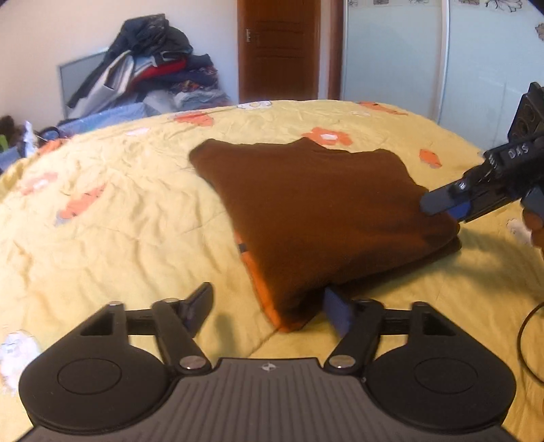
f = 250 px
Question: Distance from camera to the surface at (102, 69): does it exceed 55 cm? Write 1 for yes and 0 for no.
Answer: 1

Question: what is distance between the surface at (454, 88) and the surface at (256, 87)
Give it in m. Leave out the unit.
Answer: 1.980

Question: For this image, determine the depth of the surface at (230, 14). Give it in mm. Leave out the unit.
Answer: 1732

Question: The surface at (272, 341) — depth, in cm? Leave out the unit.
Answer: 15.0

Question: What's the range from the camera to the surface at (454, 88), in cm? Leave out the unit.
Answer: 69.3

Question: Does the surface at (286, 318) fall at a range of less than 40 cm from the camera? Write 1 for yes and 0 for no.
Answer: 1

